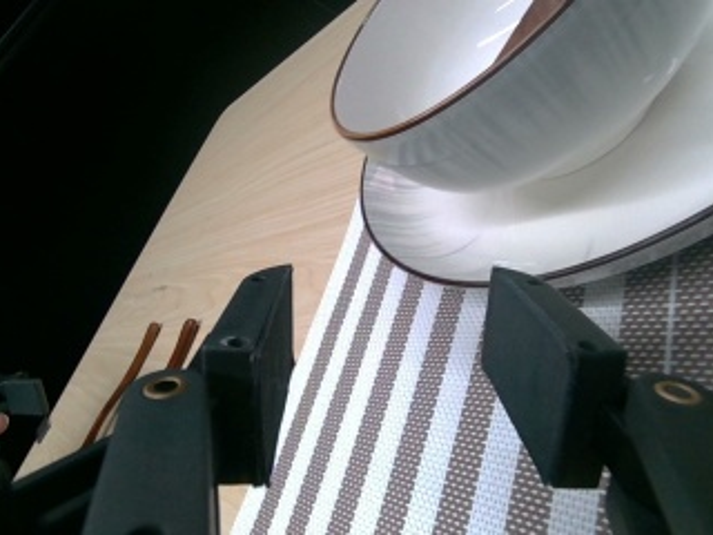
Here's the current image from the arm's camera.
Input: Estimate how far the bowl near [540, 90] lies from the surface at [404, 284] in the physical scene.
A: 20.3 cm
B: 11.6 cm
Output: B
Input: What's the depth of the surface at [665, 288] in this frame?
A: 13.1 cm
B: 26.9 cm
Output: A
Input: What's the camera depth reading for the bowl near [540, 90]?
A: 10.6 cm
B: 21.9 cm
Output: A
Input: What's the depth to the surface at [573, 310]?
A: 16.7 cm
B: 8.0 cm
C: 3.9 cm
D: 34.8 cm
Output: B
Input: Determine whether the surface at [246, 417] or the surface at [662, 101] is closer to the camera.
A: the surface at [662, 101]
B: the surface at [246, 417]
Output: B
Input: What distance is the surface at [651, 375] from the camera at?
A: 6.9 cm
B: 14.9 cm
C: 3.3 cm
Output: A
